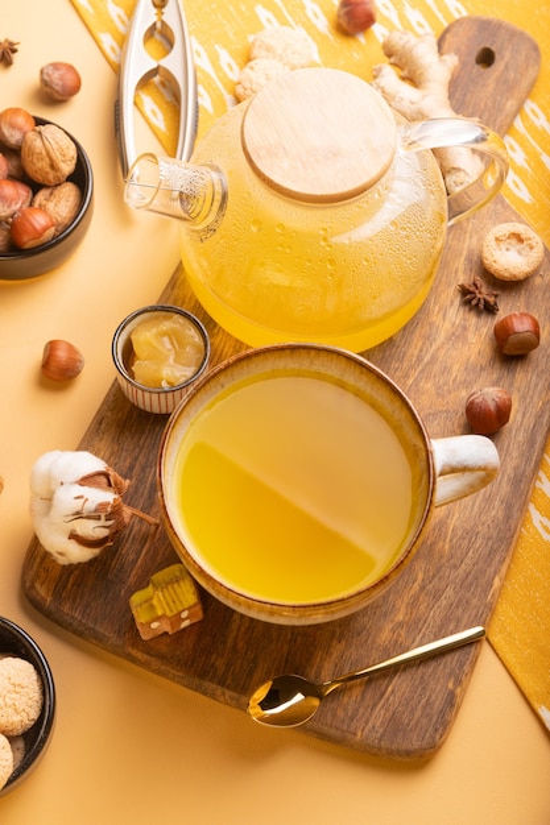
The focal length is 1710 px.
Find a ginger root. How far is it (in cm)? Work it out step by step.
Position in the image: (425, 96)
Edge pixels: (395, 32), (466, 185)
Span in the image = √((466 − 395)² + (185 − 32)²) = 169 px
Real span ≈ 9.9 cm
Depth = focal length × real span ÷ span in the image = 1710 × 9.9 ÷ 169 = 100.2 cm
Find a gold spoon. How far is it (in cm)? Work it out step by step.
Position in the image: (309, 696)
Edge pixels: (248, 712), (483, 630)
Span in the image = √((483 − 248)² + (712 − 630)²) = 249 px
Real span ≈ 12.8 cm
Depth = focal length × real span ÷ span in the image = 1710 × 12.8 ÷ 249 = 87.9 cm
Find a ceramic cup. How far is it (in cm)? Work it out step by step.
Position in the image: (306, 481)
Edge pixels: (161, 497), (496, 460)
Span in the image = √((496 − 161)² + (497 − 460)²) = 337 px
Real span ≈ 16.9 cm
Depth = focal length × real span ÷ span in the image = 1710 × 16.9 ÷ 337 = 85.8 cm
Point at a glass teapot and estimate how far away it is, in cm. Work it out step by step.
Position in the image: (315, 211)
Edge pixels: (128, 203), (503, 179)
Span in the image = √((503 − 128)² + (203 − 179)²) = 376 px
Real span ≈ 19.3 cm
Depth = focal length × real span ÷ span in the image = 1710 × 19.3 ÷ 376 = 87.8 cm
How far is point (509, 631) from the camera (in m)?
0.933
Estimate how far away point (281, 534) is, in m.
0.860
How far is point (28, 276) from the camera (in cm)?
98.8
